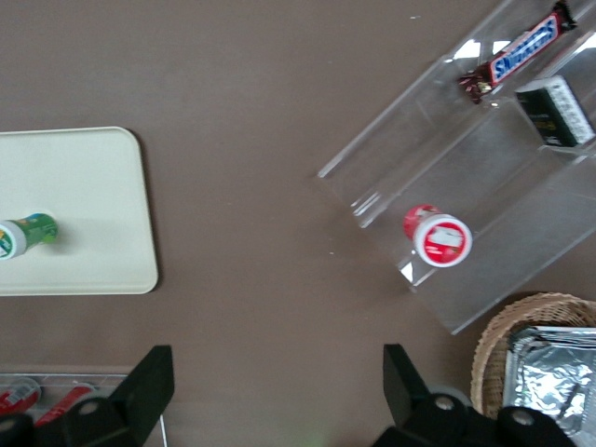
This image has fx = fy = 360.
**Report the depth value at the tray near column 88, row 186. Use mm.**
557

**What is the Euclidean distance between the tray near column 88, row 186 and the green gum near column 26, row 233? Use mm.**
107

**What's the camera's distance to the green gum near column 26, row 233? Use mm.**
518

